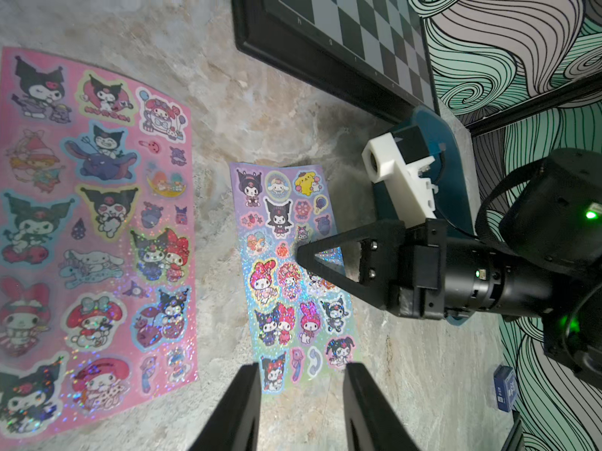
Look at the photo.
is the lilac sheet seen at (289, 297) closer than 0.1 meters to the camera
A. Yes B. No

B. No

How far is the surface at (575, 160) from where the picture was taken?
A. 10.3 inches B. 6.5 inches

B. 6.5 inches

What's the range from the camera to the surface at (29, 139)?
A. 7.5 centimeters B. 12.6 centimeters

B. 12.6 centimeters

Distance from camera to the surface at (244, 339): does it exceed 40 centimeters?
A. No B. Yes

A. No

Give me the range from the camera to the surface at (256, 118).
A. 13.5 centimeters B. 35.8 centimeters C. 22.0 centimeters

C. 22.0 centimeters

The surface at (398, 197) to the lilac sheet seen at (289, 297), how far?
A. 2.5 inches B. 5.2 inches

B. 5.2 inches

